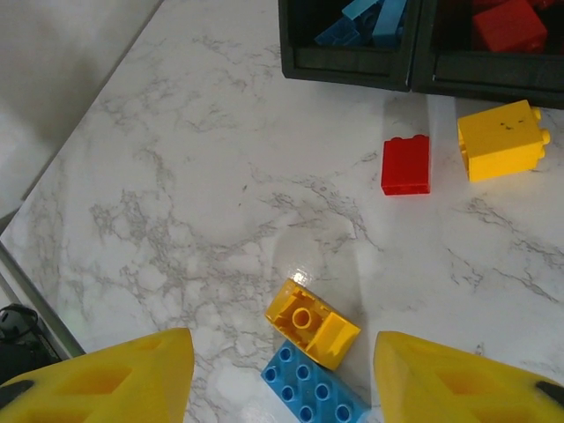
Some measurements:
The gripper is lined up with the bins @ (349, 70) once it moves 2.0 inches right and 2.4 inches up.
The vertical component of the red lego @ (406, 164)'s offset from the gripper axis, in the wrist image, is 0.1 inches up.
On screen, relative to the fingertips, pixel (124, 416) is lower.
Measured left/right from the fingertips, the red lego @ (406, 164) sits 3.4 inches right.
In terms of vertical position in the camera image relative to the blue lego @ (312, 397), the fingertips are further up.
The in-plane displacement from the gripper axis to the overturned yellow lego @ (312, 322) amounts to 0.7 inches right and 3.3 inches down.
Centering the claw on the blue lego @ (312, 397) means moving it 0.7 inches right and 4.5 inches down.
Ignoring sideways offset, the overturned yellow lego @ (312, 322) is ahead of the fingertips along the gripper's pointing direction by 4.1 inches.
